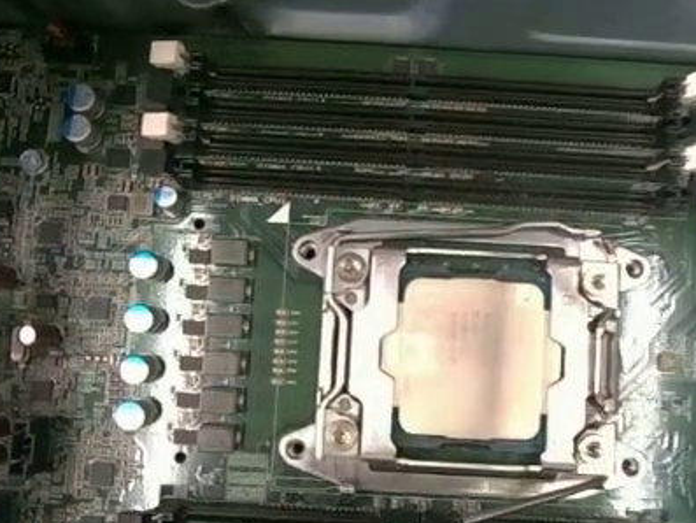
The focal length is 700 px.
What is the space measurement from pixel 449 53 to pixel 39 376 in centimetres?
15.3

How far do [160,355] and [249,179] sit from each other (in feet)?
0.188

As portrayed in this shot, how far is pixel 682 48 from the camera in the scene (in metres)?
0.201

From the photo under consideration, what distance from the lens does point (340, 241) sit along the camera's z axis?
20.2 centimetres

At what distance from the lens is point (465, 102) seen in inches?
8.15

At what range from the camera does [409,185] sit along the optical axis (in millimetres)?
202

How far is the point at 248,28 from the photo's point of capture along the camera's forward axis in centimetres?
21.4

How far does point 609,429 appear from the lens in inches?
7.48

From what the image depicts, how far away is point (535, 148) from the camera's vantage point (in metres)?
0.204

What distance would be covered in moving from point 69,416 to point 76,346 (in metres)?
0.020

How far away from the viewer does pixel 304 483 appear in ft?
0.644

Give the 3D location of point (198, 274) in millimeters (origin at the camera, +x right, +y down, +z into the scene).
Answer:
(-43, 4, 204)

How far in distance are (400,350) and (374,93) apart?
76 mm

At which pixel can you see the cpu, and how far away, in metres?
[474, 358], 0.191 metres

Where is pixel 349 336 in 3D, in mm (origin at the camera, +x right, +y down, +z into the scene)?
(1, 21, 196)
